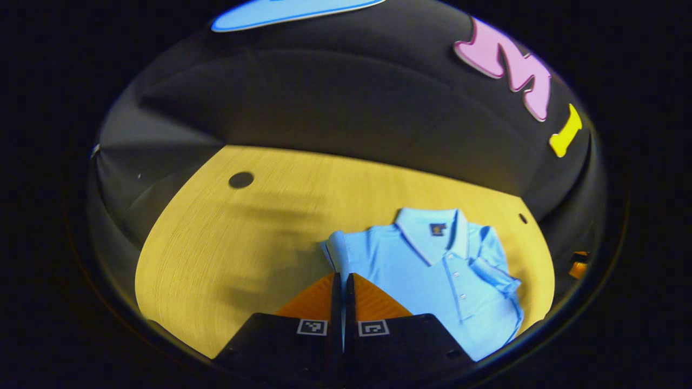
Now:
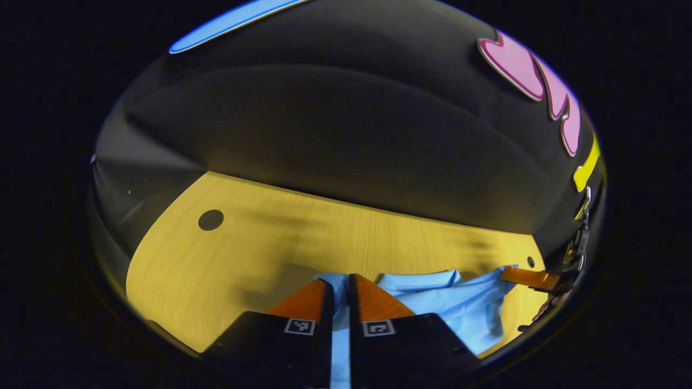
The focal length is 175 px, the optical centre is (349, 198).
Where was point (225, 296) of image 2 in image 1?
[262, 253]
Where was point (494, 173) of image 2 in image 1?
[477, 131]
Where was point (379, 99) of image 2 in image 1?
[392, 75]
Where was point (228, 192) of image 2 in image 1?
[246, 163]
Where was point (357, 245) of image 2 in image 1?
[376, 193]
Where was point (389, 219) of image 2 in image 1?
[396, 175]
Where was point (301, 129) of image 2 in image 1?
[331, 96]
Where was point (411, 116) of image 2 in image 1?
[413, 88]
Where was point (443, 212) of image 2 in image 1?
[439, 167]
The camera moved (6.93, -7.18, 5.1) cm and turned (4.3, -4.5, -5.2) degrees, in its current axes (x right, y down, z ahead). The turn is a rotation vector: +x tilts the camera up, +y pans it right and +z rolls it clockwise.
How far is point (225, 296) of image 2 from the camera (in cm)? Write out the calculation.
Match in image 1: (262, 253)
Lens distortion: too large to triangulate
Depth ≈ 16.7 cm
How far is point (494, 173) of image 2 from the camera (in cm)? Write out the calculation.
Match in image 1: (477, 131)
Lens distortion: too large to triangulate
Depth ≈ 22.2 cm
